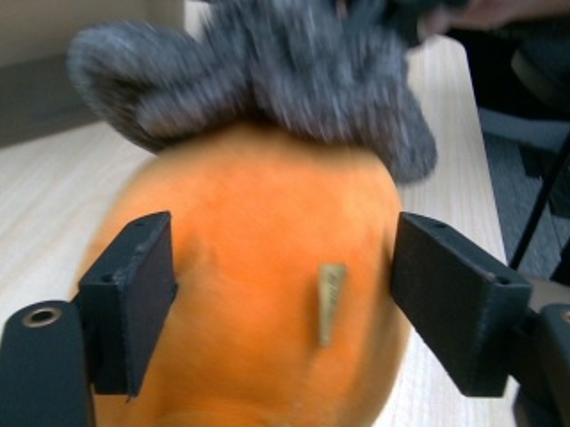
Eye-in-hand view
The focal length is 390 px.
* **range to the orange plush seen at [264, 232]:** 10.5 cm.
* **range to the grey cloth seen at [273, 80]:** 10.3 cm.
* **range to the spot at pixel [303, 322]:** 8.6 cm.
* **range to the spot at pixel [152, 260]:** 7.5 cm.
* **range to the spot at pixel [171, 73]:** 11.2 cm.
